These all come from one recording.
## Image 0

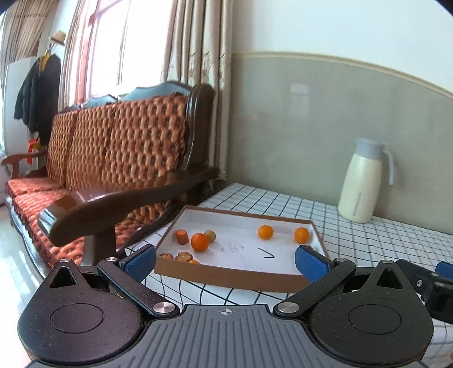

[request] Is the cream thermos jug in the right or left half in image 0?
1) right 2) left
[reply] 1
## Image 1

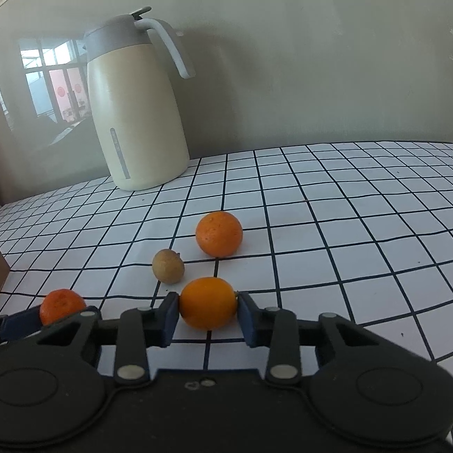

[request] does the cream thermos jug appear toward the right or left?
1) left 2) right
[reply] 1
